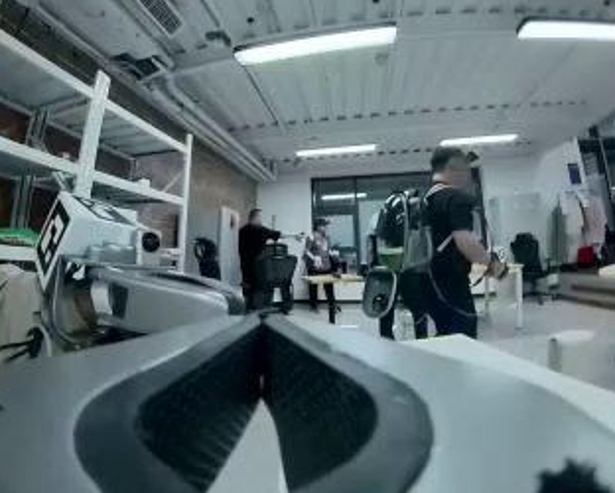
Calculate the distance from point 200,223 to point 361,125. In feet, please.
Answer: Around 8.4 feet.
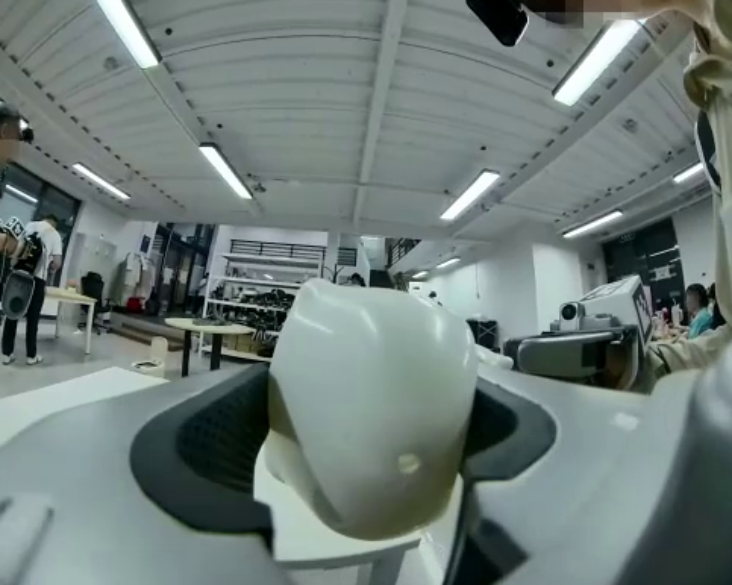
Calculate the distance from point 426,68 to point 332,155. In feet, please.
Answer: Around 4.9 feet.
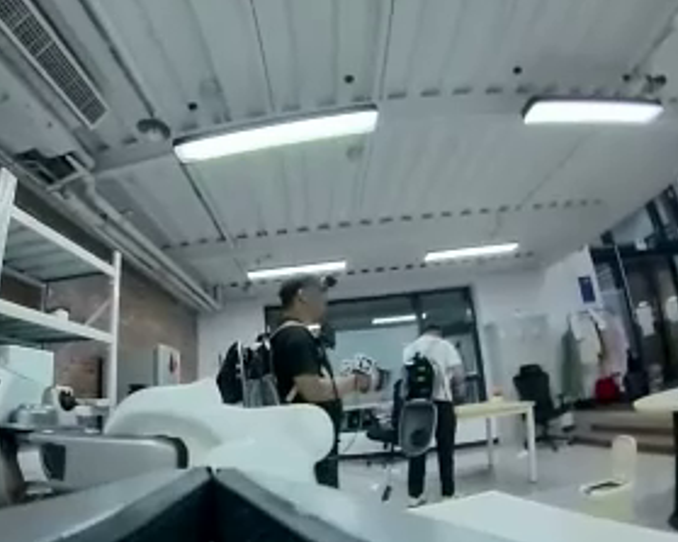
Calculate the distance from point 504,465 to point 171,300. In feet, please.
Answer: Around 14.5 feet.
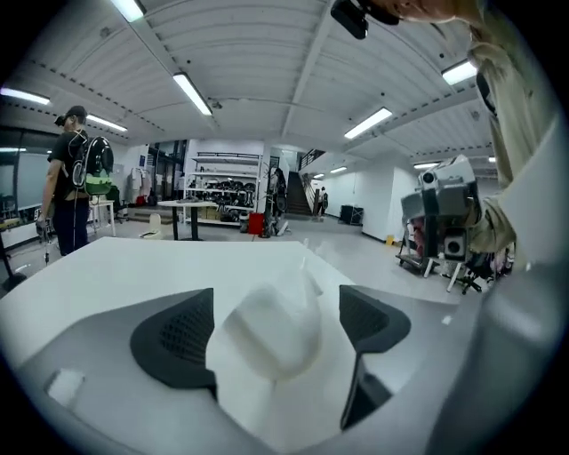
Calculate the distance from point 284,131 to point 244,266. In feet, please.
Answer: Around 12.6 feet.
